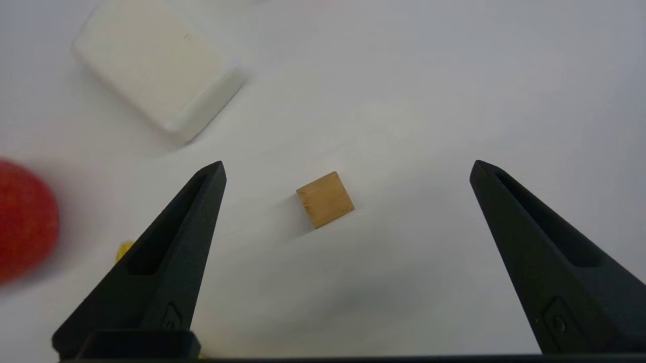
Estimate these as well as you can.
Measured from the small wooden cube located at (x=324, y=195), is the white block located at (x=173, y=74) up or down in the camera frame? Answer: Up.
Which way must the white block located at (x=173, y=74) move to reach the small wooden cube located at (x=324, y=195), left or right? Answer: Right.
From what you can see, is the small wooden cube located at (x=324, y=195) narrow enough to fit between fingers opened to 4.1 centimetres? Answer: Yep.
